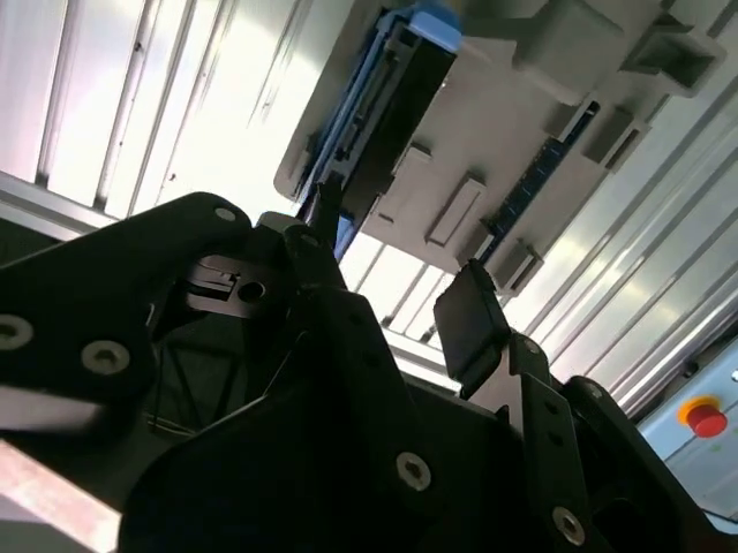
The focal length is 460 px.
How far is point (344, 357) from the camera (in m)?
0.08
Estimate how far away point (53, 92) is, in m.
0.29
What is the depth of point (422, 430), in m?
0.07
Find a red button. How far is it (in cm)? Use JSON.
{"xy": [706, 421], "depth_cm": 39.5}
